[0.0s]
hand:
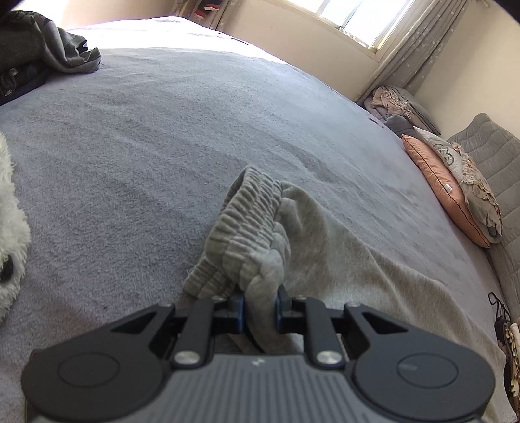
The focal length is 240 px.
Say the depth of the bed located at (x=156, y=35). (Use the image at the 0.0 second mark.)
64.4 cm
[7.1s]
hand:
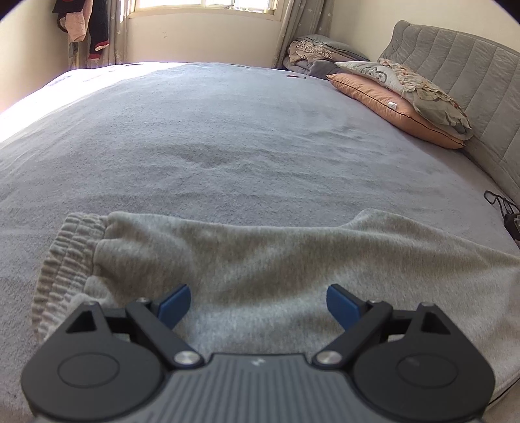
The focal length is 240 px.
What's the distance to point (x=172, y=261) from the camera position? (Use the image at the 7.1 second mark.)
16.0 cm
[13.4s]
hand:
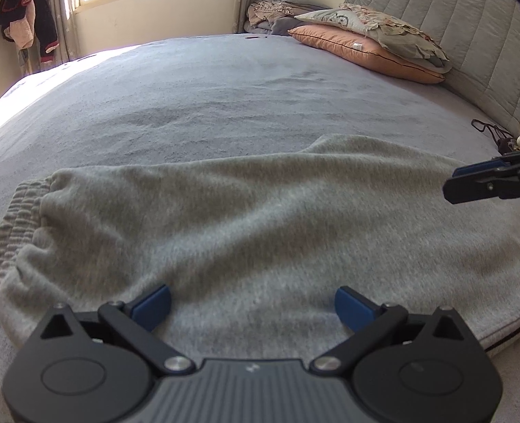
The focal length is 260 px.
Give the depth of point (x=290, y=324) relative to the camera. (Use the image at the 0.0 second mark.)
10.1 cm
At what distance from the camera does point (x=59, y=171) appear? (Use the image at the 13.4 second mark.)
15.1 cm
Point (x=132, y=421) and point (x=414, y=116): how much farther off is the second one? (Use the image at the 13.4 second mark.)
39.3 cm
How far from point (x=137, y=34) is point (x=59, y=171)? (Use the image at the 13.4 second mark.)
243.9 cm
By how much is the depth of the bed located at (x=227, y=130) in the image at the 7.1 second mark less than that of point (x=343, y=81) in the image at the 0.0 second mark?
157.5 cm
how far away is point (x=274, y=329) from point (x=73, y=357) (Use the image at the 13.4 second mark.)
9.8 cm
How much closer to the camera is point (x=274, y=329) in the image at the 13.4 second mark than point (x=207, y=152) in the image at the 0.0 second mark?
16.7 cm
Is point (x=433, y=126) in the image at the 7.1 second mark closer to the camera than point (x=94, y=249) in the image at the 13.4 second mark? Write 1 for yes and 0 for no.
0
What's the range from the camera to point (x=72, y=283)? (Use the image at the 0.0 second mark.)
13.1 cm
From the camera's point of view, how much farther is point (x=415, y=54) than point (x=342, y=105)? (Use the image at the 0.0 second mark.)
52.6 cm
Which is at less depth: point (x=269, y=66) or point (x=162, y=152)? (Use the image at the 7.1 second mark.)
Point (x=162, y=152)
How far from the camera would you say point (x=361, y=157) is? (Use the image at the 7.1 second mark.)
43.1 cm
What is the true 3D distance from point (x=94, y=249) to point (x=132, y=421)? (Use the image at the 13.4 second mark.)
13.4 cm
